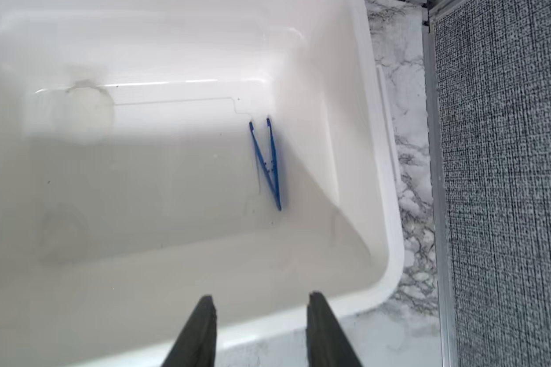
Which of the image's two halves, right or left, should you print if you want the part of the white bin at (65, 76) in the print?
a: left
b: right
a
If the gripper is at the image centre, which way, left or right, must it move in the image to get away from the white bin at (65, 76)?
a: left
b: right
b
